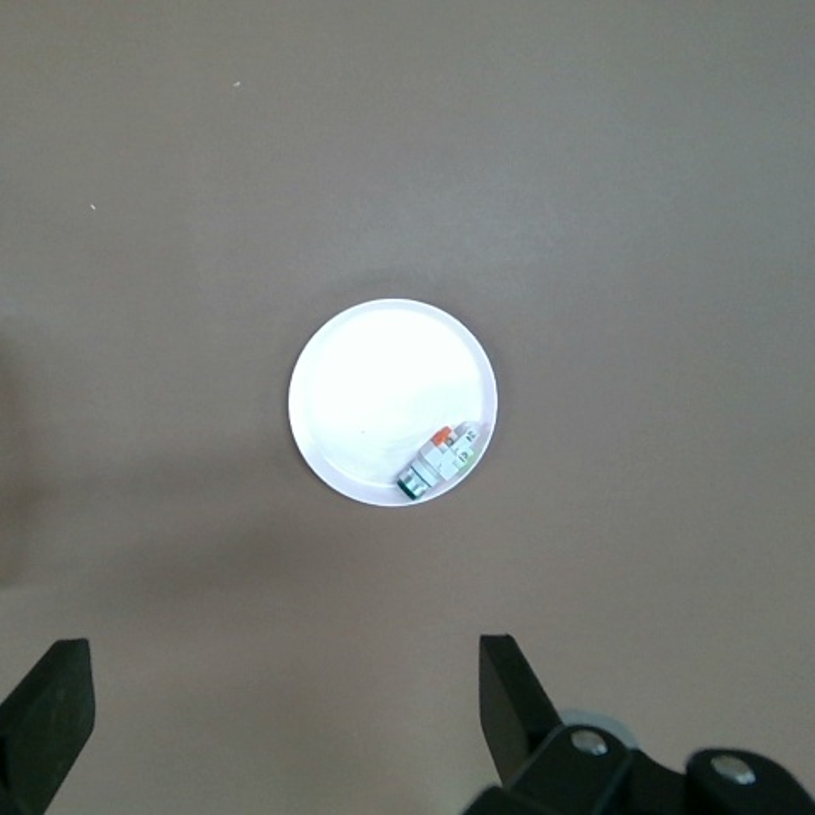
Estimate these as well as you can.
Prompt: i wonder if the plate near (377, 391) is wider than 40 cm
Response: no

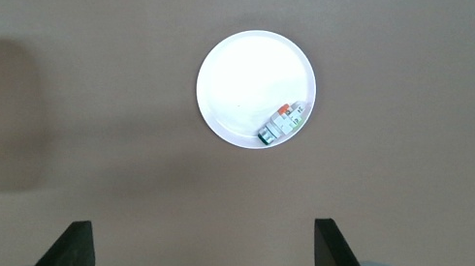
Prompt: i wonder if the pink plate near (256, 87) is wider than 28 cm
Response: no

